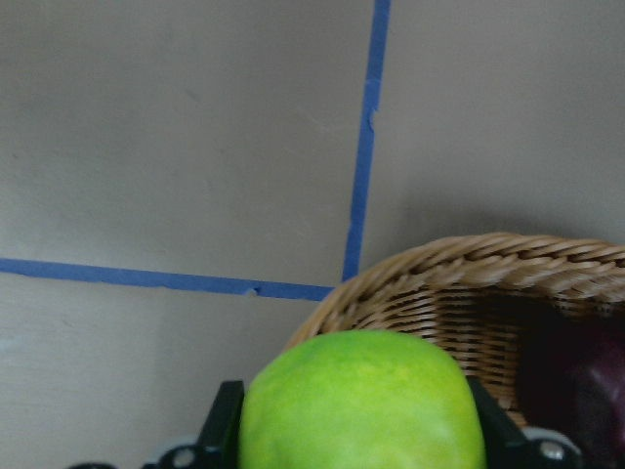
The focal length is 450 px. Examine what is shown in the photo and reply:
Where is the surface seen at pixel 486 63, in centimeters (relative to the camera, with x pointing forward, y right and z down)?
(28.5, 10.8, -10.8)

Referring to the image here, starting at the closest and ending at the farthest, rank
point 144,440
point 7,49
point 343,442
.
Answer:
point 343,442, point 7,49, point 144,440

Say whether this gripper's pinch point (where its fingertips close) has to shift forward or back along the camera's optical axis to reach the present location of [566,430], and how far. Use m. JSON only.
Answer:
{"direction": "forward", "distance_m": 0.070}

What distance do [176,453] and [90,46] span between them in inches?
9.66

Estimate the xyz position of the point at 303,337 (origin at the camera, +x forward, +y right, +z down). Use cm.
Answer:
(21.3, -0.5, 4.8)

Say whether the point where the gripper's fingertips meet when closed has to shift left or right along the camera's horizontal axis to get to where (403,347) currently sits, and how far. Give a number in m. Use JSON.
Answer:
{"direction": "right", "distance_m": 0.020}

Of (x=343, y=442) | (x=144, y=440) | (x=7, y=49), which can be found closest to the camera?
(x=343, y=442)

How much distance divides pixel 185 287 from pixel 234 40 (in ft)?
0.500

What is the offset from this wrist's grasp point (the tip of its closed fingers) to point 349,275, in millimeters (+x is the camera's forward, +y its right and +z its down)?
(130, 10, -32)

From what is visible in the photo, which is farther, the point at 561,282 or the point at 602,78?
the point at 602,78

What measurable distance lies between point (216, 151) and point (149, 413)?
0.170m

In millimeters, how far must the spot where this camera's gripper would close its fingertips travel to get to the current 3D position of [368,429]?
22

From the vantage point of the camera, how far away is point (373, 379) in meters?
0.148

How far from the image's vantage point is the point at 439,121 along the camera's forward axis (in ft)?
0.937

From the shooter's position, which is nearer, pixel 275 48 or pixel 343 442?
pixel 343 442

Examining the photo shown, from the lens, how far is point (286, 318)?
28.9 cm

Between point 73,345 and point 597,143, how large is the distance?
1.172 ft

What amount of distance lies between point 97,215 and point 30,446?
152 mm

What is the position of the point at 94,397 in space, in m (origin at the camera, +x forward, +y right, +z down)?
(0.283, -0.138, 0.102)

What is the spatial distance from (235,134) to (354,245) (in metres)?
0.100

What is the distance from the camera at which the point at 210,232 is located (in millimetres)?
280

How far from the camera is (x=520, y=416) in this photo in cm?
27.0

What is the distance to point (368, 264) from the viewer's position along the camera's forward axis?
0.290 m

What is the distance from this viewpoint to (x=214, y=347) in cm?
28.7

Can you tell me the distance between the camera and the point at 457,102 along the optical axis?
11.24 inches

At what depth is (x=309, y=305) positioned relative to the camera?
0.949ft
